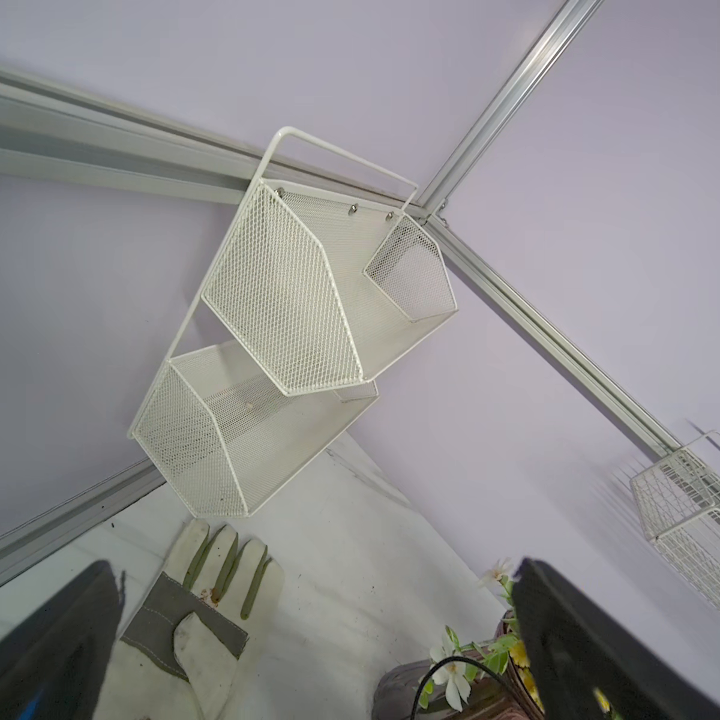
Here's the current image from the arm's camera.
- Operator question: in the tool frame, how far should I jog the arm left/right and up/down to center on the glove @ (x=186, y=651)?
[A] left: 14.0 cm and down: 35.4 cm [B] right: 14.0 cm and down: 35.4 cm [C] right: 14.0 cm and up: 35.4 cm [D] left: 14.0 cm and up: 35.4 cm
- [A] left: 14.0 cm and down: 35.4 cm
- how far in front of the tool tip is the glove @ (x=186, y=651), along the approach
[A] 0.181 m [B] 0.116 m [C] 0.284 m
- [A] 0.181 m
